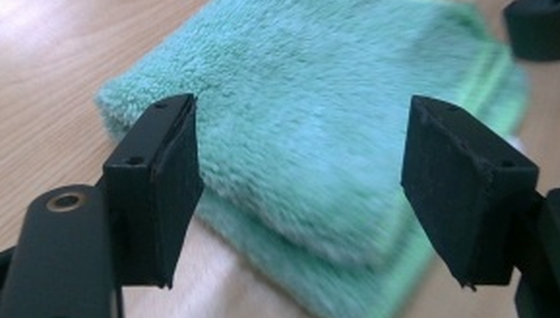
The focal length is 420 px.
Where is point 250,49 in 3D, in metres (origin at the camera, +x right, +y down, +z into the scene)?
(-0.012, -0.046, 0.173)

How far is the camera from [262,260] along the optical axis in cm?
13.9

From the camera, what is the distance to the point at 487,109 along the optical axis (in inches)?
6.60

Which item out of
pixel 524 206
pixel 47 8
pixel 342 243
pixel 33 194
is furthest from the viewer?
pixel 47 8

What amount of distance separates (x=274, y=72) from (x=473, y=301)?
0.109 m

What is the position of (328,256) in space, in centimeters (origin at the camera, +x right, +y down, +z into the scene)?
(1.4, 2.9, 12.6)

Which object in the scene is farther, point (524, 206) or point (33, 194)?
point (33, 194)

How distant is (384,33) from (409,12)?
0.017m

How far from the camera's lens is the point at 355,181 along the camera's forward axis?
0.142 meters

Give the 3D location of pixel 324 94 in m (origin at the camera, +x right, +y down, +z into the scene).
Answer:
(0.018, -0.026, 0.169)

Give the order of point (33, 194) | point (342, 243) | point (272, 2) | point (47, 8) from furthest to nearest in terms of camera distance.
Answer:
point (47, 8) → point (272, 2) → point (33, 194) → point (342, 243)

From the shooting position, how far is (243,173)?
0.138m

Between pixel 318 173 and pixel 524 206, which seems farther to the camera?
pixel 318 173

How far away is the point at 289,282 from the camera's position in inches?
5.38

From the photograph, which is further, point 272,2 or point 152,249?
point 272,2

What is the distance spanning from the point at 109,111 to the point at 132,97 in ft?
0.037

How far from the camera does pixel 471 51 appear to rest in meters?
0.176

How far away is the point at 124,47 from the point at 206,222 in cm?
10.0

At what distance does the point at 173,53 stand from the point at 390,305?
0.396 feet

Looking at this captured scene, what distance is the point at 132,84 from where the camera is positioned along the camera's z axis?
0.157 meters

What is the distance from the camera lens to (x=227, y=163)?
139 mm

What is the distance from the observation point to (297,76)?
17.1cm

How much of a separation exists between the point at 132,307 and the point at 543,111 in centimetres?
17.3
